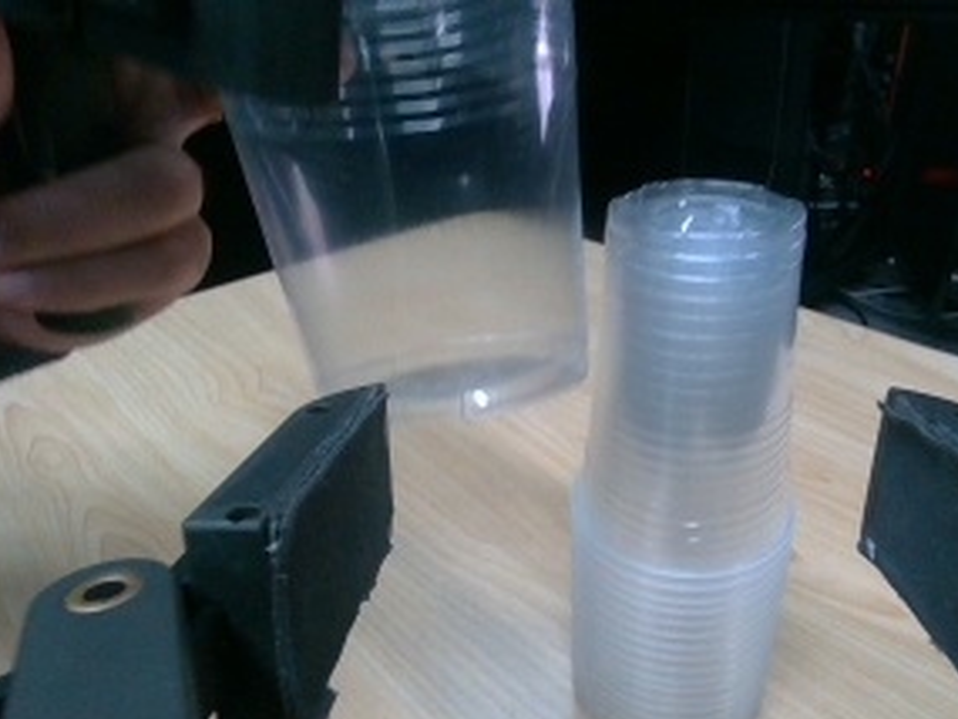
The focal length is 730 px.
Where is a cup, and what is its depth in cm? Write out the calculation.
Location: (411, 179)
Endpoints: (259, 217), (578, 201)
Size in the image = sqrt((578 - 259)^2 + (217 - 201)^2) = 319 px
Real size: about 5.8 cm
Distance = focal length * real size / size in the image = 730 * 5.8 / 319 = 13.3 cm
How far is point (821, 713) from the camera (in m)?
0.266
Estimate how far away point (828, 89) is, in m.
1.812
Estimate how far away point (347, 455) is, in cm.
8.2
